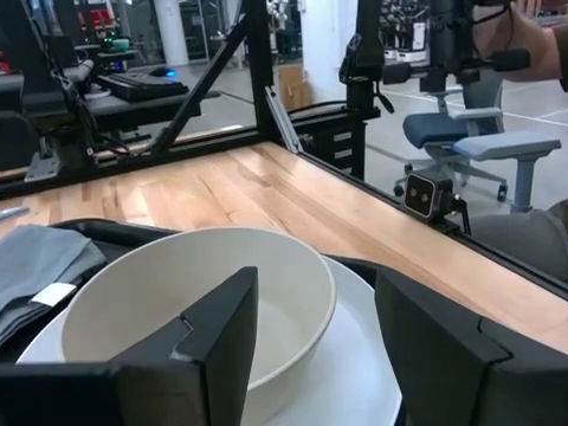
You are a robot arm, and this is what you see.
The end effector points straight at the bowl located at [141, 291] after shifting 12.4 centimetres left and 10.5 centimetres down.
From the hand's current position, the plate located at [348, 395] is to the right.
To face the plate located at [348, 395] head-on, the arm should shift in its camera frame down.
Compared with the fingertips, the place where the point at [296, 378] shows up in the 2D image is lower.
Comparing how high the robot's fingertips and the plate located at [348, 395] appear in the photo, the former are higher.
